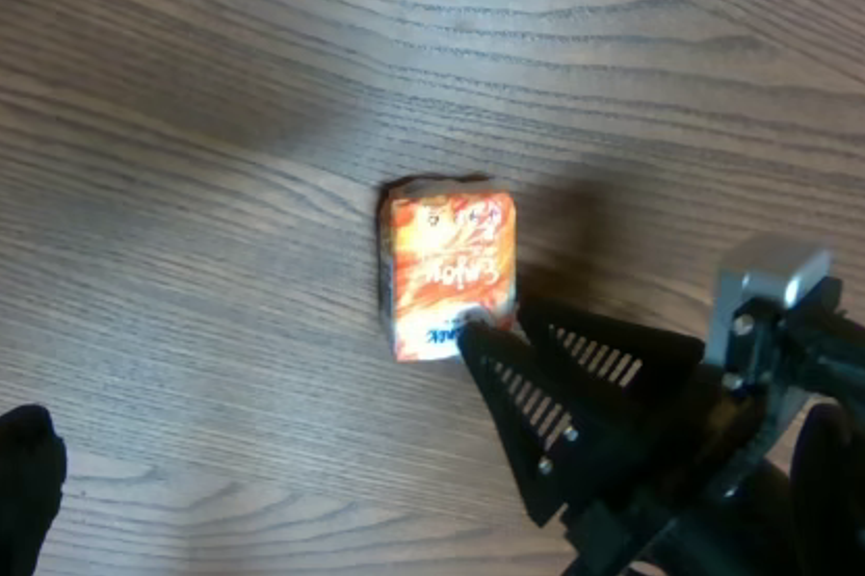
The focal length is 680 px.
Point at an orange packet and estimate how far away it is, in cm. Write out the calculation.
Pixel: (446, 217)
Edge pixels: (447, 179), (447, 356)
Size in the image = 356 - 179 = 177 px
Real size ~ 7.7 cm
Distance from the camera = focal length * real size / size in the image = 680 * 7.7 / 177 = 29.6 cm
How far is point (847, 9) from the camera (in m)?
0.308
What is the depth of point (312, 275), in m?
0.303
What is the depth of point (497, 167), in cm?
30.2
